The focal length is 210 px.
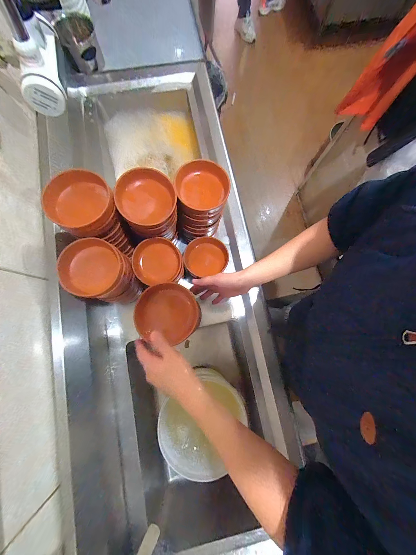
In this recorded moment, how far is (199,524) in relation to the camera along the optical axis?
521 millimetres

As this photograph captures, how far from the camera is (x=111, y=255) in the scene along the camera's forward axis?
16.71 inches

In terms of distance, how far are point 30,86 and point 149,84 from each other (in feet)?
1.854

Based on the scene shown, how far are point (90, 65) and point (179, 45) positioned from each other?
0.339 m

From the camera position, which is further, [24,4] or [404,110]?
[404,110]

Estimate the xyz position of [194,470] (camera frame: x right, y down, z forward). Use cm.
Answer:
(-3.6, 51.2, 54.8)

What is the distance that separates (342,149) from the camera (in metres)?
1.101

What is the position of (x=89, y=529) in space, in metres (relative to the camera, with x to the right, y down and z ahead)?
(-0.237, 0.506, 0.415)

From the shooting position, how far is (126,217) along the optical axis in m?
0.395

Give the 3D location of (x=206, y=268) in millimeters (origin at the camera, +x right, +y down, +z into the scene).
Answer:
(-4, -24, 573)

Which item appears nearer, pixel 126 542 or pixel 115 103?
pixel 126 542

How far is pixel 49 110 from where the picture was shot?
0.400m

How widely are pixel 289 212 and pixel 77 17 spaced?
4.465 ft

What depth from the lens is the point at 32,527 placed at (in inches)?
12.78

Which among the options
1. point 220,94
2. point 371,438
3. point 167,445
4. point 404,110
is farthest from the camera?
point 220,94

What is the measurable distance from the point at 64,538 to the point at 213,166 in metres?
0.756

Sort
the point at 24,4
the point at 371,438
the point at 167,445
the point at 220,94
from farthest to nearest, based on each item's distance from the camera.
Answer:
the point at 220,94
the point at 167,445
the point at 24,4
the point at 371,438

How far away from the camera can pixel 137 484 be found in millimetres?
526

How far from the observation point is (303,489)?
275 mm

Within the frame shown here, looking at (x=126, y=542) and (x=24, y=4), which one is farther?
(x=126, y=542)

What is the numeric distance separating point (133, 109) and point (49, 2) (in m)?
0.505

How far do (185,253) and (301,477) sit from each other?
1.584 feet

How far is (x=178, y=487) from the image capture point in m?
0.556
